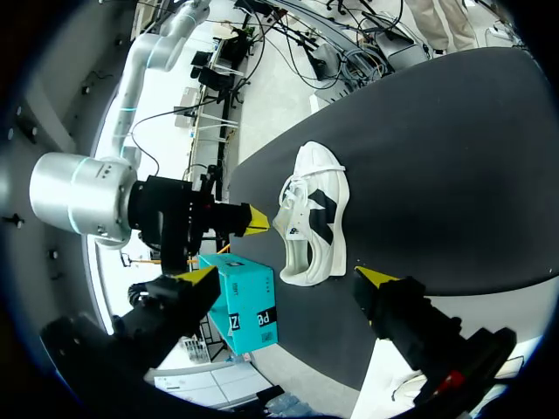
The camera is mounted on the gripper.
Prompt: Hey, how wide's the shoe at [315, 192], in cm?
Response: 12.1 cm

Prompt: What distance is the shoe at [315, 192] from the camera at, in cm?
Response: 33.2 cm

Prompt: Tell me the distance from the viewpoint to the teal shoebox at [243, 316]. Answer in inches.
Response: 17.9 in

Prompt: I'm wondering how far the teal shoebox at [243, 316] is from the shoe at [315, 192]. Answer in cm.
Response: 40.7 cm

